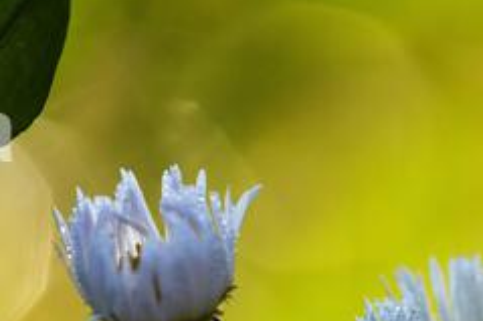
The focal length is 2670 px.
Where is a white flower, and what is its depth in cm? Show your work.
Position in the image: (152, 257)
Endpoints: (79, 291), (257, 190)
Apparent span = √((257 − 79)² + (291 − 190)²) = 205 px
Physical span ≈ 1.8 cm
Distance = focal length × physical span ÷ apparent span = 2670 × 1.8 ÷ 205 = 23.4 cm
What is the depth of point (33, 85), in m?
0.237
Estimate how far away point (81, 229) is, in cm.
23.0
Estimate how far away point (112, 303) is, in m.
0.229
